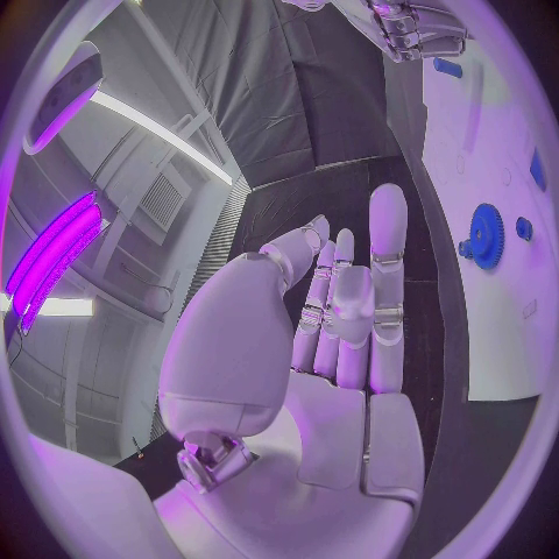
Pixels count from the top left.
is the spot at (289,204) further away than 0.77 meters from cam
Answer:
Yes
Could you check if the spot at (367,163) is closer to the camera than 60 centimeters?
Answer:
No
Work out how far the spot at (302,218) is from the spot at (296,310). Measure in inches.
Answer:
Roughly 20.6 inches in a straight line.
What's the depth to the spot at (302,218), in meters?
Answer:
I'd say 1.027 meters.
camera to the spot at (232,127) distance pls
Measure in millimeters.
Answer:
Estimated at 998 millimeters.
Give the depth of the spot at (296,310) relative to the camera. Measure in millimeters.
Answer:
Looks like 780 millimeters.
